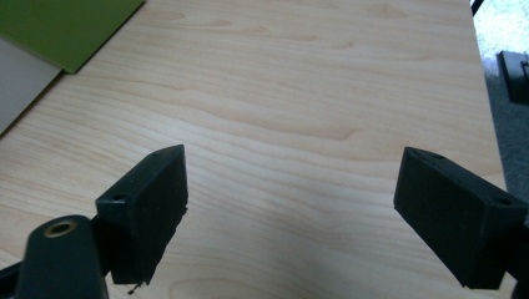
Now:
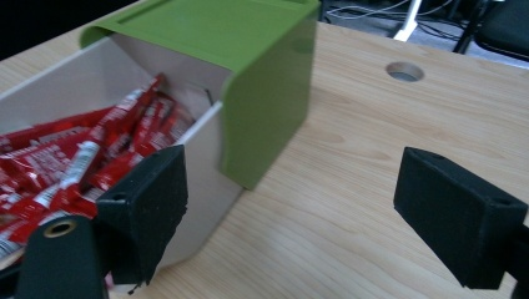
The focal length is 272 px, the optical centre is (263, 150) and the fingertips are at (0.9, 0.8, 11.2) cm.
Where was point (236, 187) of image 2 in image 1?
[52, 70]
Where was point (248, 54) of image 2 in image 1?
out of view
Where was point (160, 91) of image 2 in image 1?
out of view
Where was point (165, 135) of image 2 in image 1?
out of view
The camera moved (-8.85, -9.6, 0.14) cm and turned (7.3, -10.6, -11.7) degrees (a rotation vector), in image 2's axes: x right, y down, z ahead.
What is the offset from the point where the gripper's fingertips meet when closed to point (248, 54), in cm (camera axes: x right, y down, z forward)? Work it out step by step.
Same point in image 1: out of view, so can't triangulate
Depth ~ 16.8 cm
Right of the camera = (x - centre x) * depth / focal length = (248 - 263) * 16.8 / 272 = -0.9 cm
Down from the camera = (y - centre y) * depth / focal length = (54 - 150) * 16.8 / 272 = -5.9 cm
From the fingertips = (right, down, depth) - fingertips = (-0.9, -5.9, 16.8) - (0.9, 0.8, 11.2) = (-1.8, -6.7, 5.6) cm
Between the fingers? no
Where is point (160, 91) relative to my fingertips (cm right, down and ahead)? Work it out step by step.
Same point in image 1: out of view, so can't triangulate
Depth ~ 26.2 cm
Right of the camera = (x - centre x) * depth / focal length = (160 - 263) * 26.2 / 272 = -9.9 cm
Down from the camera = (y - centre y) * depth / focal length = (91 - 150) * 26.2 / 272 = -5.7 cm
From the fingertips = (right, down, depth) - fingertips = (-9.9, -5.7, 26.2) - (0.9, 0.8, 11.2) = (-10.8, -6.5, 15.0) cm
Between the fingers? no
